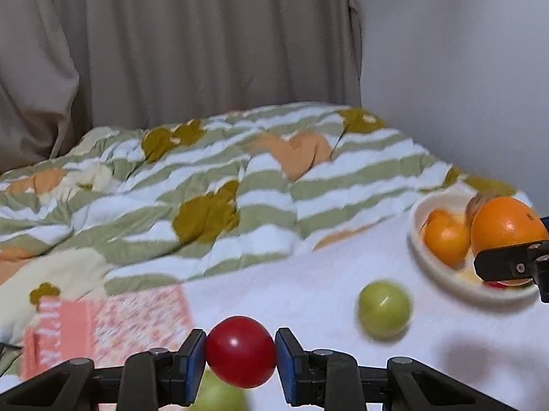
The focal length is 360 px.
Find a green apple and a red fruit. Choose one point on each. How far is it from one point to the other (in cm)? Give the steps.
Green apple: at (384, 302), depth ≈ 30.9 cm
Red fruit: at (239, 347), depth ≈ 14.3 cm
Offset across the image ≈ 13.1 cm
Depth offset = 30.9 − 14.3 = 16.6 cm
Distance = √(offset across the image² + depth offset²) = √(13.1² + 16.6²) = 21.1 cm
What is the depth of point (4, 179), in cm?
101.6
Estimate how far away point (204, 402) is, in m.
0.259
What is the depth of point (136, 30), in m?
1.094
